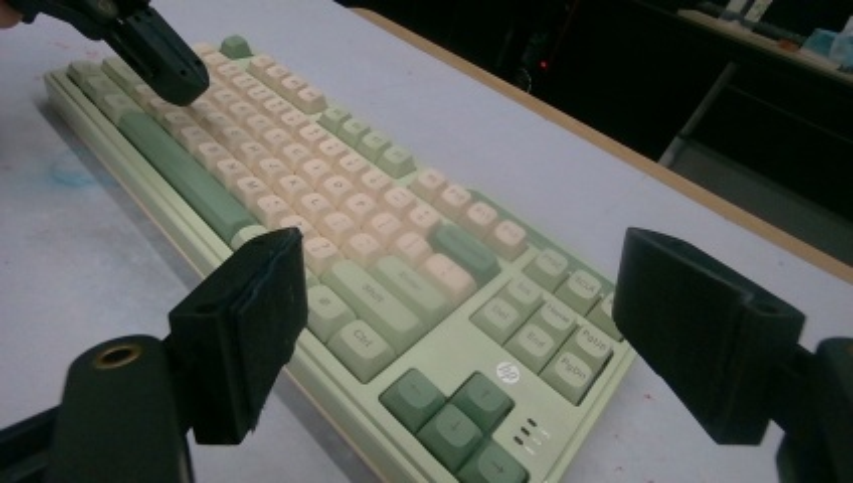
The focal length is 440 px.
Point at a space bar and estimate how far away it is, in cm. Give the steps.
Location: (218, 206)
Endpoints: (173, 186), (196, 163)
Span in pixels = sqrt((196 - 173)^2 + (186 - 163)^2) = 33 px
True span: about 1.6 cm
Distance from the camera = focal length * true span / span in pixels = 440 * 1.6 / 33 = 21.3 cm
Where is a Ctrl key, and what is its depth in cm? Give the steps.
Location: (359, 347)
Endpoints: (340, 329), (380, 369)
Span in pixels = sqrt((380 - 340)^2 + (369 - 329)^2) = 57 px
True span: about 2.2 cm
Distance from the camera = focal length * true span / span in pixels = 440 * 2.2 / 57 = 17.0 cm
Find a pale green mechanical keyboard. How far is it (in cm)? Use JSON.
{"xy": [463, 357], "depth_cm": 18.3}
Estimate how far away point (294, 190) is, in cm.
22.9
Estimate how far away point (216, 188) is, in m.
0.219
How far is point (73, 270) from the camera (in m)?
0.196
